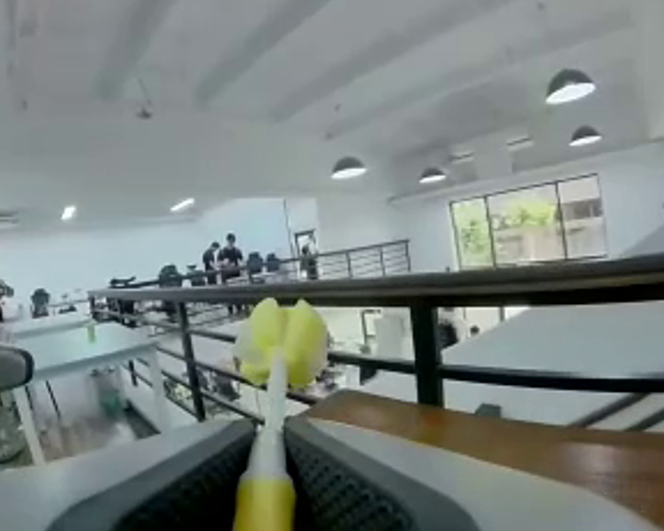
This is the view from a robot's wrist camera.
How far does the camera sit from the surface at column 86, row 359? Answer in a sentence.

The camera sees the surface at column 86, row 359 at a depth of 1.51 metres.

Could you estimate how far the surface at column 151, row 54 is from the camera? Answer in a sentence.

Seen from the camera, the surface at column 151, row 54 lies at a depth of 3.30 metres.

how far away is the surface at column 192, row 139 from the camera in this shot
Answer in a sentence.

In this image, the depth of the surface at column 192, row 139 is roughly 4.79 metres.

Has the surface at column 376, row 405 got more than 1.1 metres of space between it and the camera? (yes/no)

No

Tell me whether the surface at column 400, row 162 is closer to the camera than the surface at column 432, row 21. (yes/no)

No

